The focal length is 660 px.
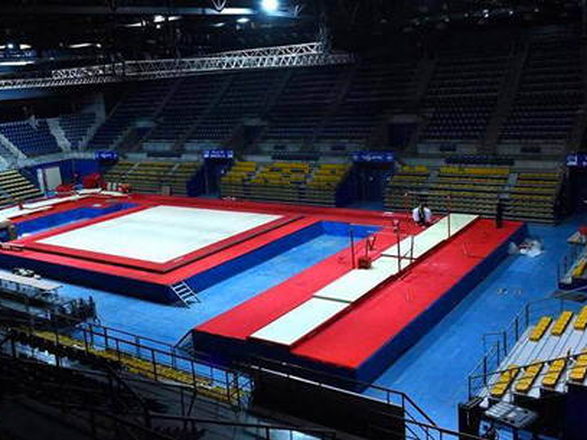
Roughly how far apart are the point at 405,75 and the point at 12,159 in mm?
20629

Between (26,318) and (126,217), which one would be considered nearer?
(26,318)

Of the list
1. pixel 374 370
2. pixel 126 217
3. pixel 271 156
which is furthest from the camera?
pixel 271 156

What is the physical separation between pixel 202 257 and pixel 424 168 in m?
11.3

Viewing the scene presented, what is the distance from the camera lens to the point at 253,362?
1273 centimetres

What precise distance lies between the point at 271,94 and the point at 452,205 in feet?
45.0

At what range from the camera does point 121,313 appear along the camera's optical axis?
16.0 m

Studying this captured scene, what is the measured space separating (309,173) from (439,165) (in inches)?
217

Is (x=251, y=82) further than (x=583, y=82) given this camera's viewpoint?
Yes

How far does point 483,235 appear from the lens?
1995 centimetres

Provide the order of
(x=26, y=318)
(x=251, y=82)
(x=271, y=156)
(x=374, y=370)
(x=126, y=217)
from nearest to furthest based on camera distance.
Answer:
(x=374, y=370), (x=26, y=318), (x=126, y=217), (x=271, y=156), (x=251, y=82)

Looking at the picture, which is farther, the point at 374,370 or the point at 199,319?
the point at 199,319

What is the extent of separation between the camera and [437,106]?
94.8 feet

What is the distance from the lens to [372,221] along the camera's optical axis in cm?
2313

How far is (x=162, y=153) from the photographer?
110 feet

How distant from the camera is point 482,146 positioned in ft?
85.6

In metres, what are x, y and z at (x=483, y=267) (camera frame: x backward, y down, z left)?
(-17.53, 1.24, -4.93)

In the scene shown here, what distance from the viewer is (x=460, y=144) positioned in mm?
26543

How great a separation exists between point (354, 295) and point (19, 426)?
7.88 metres

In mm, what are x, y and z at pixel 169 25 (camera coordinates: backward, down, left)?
(-24668, -7379, 4698)

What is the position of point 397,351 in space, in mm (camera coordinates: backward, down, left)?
(-12963, 2546, -2003)

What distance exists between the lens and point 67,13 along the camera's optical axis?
15.8m

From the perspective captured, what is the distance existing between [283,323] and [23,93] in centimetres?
2981
